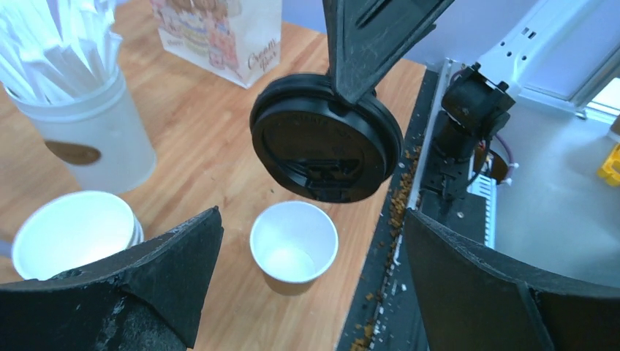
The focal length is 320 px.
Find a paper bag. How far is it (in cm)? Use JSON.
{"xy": [220, 33], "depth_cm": 53.0}
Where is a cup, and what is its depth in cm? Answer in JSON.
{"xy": [293, 234], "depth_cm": 37.6}
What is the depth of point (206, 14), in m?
0.518
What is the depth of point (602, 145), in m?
0.614
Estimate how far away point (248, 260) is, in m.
0.391
